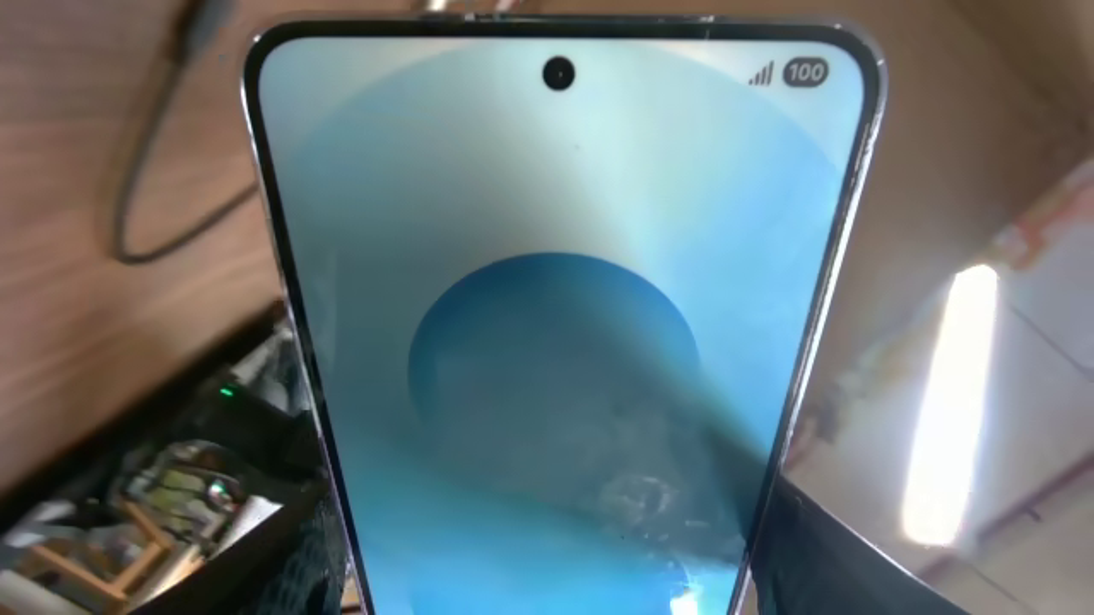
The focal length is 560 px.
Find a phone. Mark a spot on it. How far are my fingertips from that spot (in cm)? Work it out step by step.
Where the fingertips would meet: at (542, 505), depth ≈ 9.5 cm
Phone: at (559, 187), depth ≈ 6.7 cm
Ahead = object depth - fingertip depth = 6.7 - 9.5 = -2.8 cm
Right of the fingertips ≈ 0.2 cm
Down from the fingertips ≈ -4.8 cm
Total distance = √(ahead² + right² + down²) = √((-2.8)² + 0.2² + (-4.8)²) = 5.6 cm
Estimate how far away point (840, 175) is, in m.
0.065
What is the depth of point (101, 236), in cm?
24.1
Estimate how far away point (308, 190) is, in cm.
6.6
